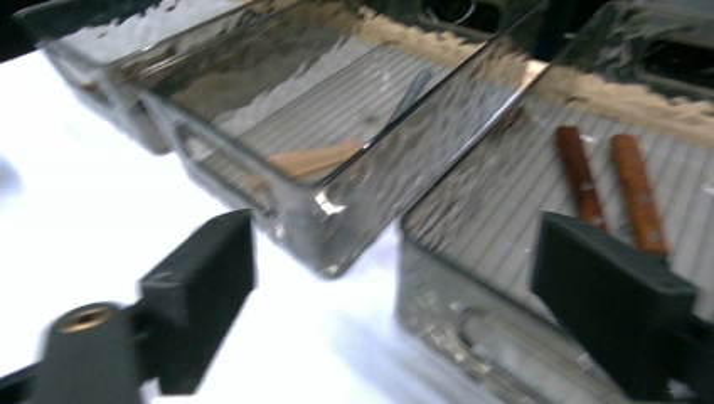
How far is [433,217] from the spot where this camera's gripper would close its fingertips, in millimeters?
52

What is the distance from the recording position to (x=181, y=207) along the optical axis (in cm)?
24.8

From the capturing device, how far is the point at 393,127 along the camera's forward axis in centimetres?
17.2

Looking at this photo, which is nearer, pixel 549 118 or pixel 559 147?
pixel 559 147

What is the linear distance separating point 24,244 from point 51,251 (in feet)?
0.07

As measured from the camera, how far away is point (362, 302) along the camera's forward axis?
0.636 feet

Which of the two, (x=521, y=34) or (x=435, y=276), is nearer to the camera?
(x=435, y=276)

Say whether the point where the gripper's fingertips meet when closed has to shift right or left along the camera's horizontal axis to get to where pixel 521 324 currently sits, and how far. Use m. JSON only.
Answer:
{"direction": "right", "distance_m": 0.041}

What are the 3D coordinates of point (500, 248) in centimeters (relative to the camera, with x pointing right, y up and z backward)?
(8.3, -2.7, -21.0)

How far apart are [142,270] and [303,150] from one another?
0.433 ft

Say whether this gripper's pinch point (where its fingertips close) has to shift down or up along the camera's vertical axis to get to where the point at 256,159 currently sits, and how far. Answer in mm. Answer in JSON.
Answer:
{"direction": "up", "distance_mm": 26}

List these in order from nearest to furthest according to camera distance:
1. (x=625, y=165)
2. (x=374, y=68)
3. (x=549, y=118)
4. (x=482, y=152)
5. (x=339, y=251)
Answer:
(x=482, y=152) → (x=339, y=251) → (x=625, y=165) → (x=549, y=118) → (x=374, y=68)

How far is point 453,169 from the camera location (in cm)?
14.7

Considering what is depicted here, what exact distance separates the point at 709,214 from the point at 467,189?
163mm

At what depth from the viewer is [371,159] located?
0.17 meters

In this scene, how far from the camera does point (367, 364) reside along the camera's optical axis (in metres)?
0.17

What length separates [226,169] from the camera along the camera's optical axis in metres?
0.20

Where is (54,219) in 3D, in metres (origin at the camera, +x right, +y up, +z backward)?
(-0.206, -0.012, -0.248)

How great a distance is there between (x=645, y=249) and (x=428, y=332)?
0.13m

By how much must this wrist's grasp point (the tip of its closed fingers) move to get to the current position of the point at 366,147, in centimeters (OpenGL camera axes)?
(-0.5, 3.1, -5.0)

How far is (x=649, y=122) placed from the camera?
27.3 cm

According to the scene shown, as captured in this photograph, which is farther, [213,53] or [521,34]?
[213,53]

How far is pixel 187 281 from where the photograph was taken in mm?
62

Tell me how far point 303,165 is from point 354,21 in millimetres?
207

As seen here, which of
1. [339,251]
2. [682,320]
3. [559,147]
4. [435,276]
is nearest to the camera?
[682,320]

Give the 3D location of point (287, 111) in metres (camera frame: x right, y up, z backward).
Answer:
(-0.059, 0.077, -0.314)

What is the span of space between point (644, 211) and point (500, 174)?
8.1 centimetres
